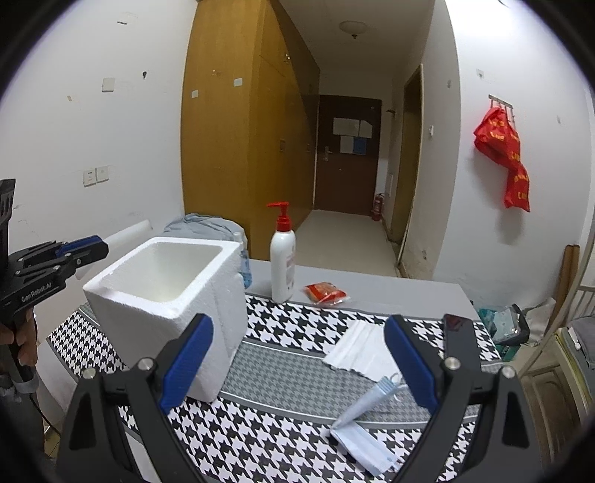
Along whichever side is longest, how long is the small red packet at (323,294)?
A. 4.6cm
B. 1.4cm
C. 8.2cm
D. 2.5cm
C
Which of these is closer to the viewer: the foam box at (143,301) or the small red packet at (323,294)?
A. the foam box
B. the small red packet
A
